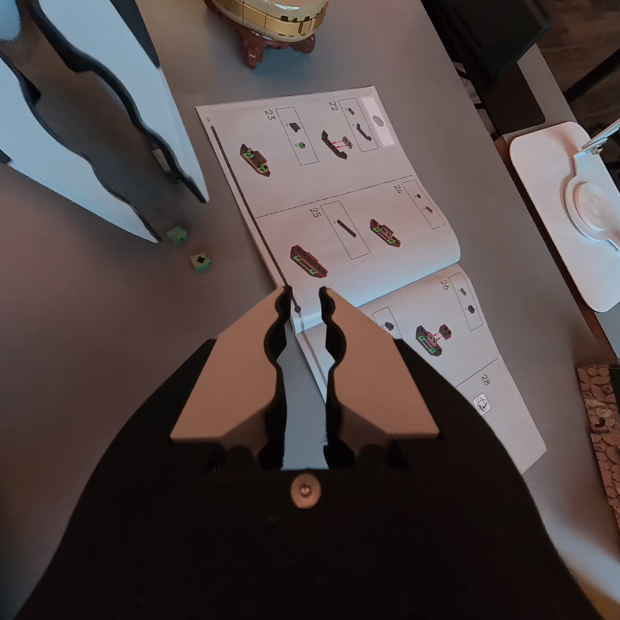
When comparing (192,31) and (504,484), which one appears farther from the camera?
(192,31)

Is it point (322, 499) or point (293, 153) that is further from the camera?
point (293, 153)

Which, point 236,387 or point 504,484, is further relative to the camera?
point 236,387

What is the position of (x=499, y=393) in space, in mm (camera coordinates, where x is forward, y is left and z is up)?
(239, -173, -77)

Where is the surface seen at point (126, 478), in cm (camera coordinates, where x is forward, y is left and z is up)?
(5.6, 3.9, -3.6)

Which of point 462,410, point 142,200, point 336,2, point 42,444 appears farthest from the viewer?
point 336,2

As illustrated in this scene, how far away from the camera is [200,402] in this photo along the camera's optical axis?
0.236ft

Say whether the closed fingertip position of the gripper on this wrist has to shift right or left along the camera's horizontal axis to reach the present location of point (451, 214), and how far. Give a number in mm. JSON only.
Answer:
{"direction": "right", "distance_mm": 143}

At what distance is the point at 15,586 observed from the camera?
0.132 meters

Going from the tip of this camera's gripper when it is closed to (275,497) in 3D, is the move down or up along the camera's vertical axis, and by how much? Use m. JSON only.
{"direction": "down", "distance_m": 0.049}

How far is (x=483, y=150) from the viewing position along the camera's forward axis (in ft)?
0.953

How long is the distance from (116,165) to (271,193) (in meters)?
0.108

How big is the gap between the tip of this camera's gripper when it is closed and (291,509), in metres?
0.117

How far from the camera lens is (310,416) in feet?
0.619

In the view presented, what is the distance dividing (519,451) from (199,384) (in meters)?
0.290

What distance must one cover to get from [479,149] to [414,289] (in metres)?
0.195

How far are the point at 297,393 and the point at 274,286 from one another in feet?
0.265

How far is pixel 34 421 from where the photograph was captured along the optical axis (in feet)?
0.477

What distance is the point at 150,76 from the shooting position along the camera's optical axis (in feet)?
0.401

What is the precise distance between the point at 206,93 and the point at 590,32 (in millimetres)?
3371

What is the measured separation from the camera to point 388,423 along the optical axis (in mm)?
66

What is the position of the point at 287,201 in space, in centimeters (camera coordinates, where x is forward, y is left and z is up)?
(21.2, 1.8, 8.8)

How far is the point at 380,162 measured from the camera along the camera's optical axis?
0.246 meters

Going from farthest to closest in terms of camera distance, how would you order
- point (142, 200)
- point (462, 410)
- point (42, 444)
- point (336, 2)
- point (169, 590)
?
1. point (336, 2)
2. point (142, 200)
3. point (42, 444)
4. point (462, 410)
5. point (169, 590)

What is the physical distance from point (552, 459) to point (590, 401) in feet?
0.249

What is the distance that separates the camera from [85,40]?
0.105 meters

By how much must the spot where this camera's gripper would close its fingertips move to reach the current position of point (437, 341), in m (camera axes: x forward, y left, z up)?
(0.076, -0.114, -0.041)
